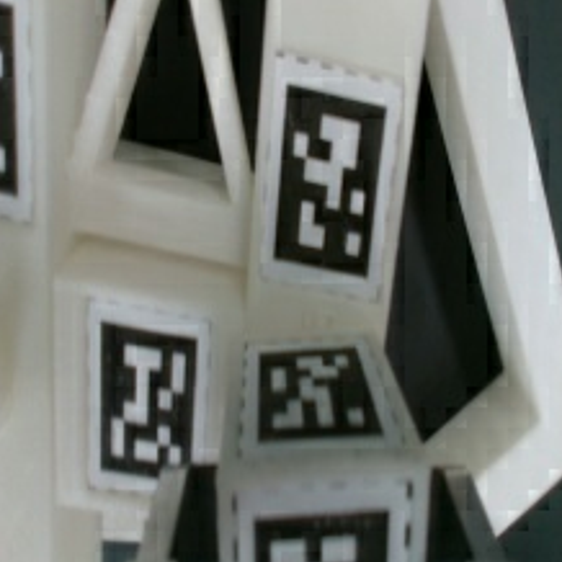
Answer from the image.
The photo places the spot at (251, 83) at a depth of 0.172 metres.
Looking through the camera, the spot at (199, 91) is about 0.172 metres away.
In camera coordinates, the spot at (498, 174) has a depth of 0.150 metres.
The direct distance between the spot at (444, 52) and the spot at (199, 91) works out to 0.097 metres.
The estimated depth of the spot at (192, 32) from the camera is 0.168 metres.
